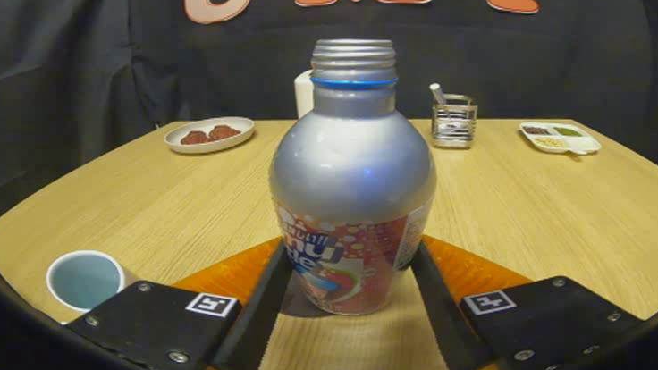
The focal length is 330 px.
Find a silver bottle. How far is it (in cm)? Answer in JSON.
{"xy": [353, 164], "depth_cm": 9.5}
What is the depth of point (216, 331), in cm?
6.1
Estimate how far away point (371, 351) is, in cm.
13.1
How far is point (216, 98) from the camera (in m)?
0.74
